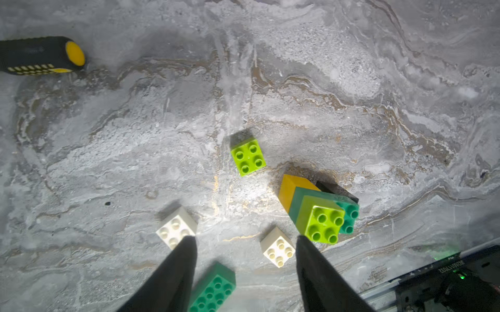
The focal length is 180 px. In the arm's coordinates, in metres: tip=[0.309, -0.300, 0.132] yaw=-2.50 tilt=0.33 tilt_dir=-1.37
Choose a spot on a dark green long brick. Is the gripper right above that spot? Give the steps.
Dark green long brick: at (214, 288)
Going straight down, the gripper lands at: (232, 176)
Gap right in the picture ≈ -0.026 m
Gap up in the picture ≈ -0.132 m
Picture right, in the arm's axes = (cos(yaw), sin(yaw)) = (cos(-2.50), sin(-2.50)) = (-0.801, -0.598)
Picture up, in the arm's axes = (-sin(yaw), cos(yaw)) = (0.598, -0.801)
Move = gap right * picture right + gap up * picture up = -0.026 * (-0.801, -0.598) + (-0.132) * (0.598, -0.801) = (-0.058, 0.121) m
New position = tip + move = (0.309, -0.300) + (-0.058, 0.121) = (0.251, -0.179) m
Length of the move = sqrt((-0.058)^2 + 0.121^2) = 0.134 m
Lined up (within 0.02 m)? 0.134 >= 0.02, so no
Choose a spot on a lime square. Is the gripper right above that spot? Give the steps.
Lime square: at (248, 157)
Going straight down, the gripper lands at: (232, 176)
Gap right in the picture ≈ 0.017 m
Gap up in the picture ≈ 0.026 m
Picture right, in the arm's axes = (cos(yaw), sin(yaw)) = (cos(-2.50), sin(-2.50)) = (-0.801, -0.598)
Picture up, in the arm's axes = (-sin(yaw), cos(yaw)) = (0.598, -0.801)
Move = gap right * picture right + gap up * picture up = 0.017 * (-0.801, -0.598) + 0.026 * (0.598, -0.801) = (0.002, -0.031) m
New position = tip + move = (0.309, -0.300) + (0.002, -0.031) = (0.311, -0.331) m
Length of the move = sqrt(0.002^2 + (-0.031)^2) = 0.031 m
Lined up (within 0.02 m)? 0.031 >= 0.02, so no
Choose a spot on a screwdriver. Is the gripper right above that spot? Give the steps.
Screwdriver: at (40, 55)
Going straight down, the gripper lands at: (232, 176)
Gap right in the picture ≈ -0.161 m
Gap up in the picture ≈ 0.115 m
Picture right, in the arm's axes = (cos(yaw), sin(yaw)) = (cos(-2.50), sin(-2.50)) = (-0.801, -0.598)
Picture up, in the arm's axes = (-sin(yaw), cos(yaw)) = (0.598, -0.801)
Move = gap right * picture right + gap up * picture up = -0.161 * (-0.801, -0.598) + 0.115 * (0.598, -0.801) = (0.198, 0.004) m
New position = tip + move = (0.309, -0.300) + (0.198, 0.004) = (0.507, -0.296) m
Length of the move = sqrt(0.198^2 + 0.004^2) = 0.198 m
Lined up (within 0.02 m)? 0.198 >= 0.02, so no
